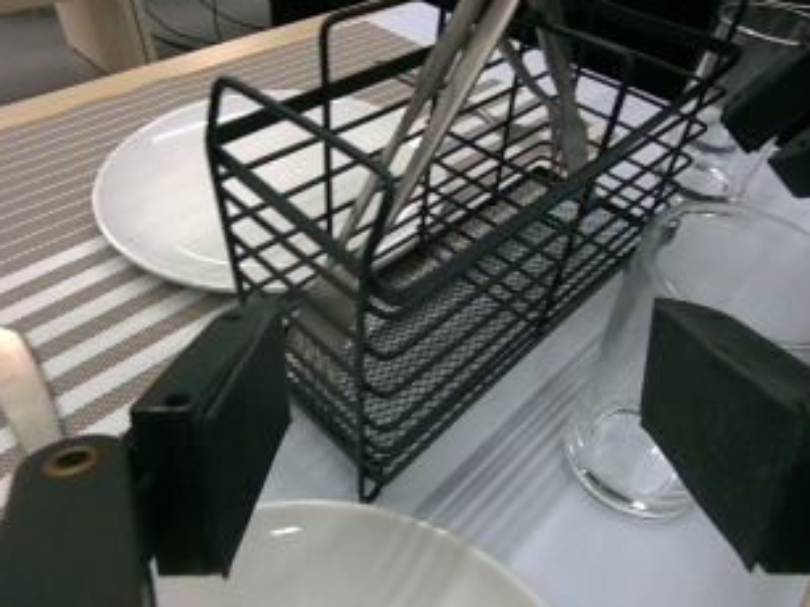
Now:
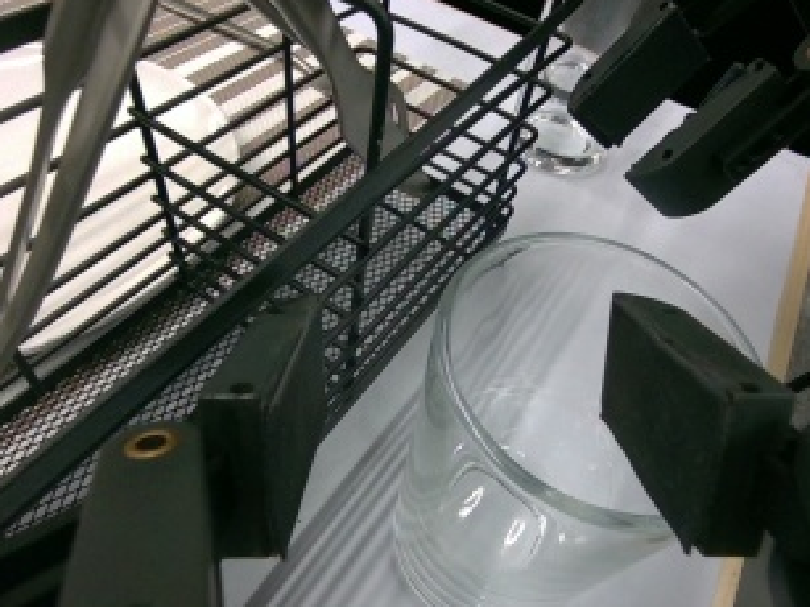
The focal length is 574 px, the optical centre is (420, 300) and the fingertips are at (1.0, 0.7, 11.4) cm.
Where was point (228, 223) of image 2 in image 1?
[453, 210]
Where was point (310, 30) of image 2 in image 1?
[558, 69]
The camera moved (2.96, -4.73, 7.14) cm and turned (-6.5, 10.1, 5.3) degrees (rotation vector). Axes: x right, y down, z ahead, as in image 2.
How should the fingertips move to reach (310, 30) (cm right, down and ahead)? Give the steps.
Same point in image 1: (558, 69)
Lens distortion: small
Without the rotation = (558, 69) rotated by (6.5, -10.1, -5.3) degrees = (433, -12)
Parallax in x = 433 − 310 = 123 px
Pixels from centre = 433 − 420 = 13 px
Depth = (focal length × move right − pixels from centre × move ahead) ÷ parallax = (574 × 2.96 − 13 × 7.14) ÷ 123 = (1699.04 − 92.82) ÷ 123 = 1606.22 ÷ 123 = 13.1 cm
Right of the camera = (x − centre x) × depth ÷ focal length = (310 − 420) × 13.1 ÷ 574 = -2.5 cm
Down from the camera = (y − centre y) × depth ÷ focal length = (30 − 300) × 13.1 ÷ 574 = -6.2 cm
From the fingertips = (right, down, depth) − fingertips = (-2.5, -6.2, 13.1) − (1.0, 0.7, 11.4) = (-3.5, -6.9, 1.7) cm
Would the fingertips close on that exact spot? no
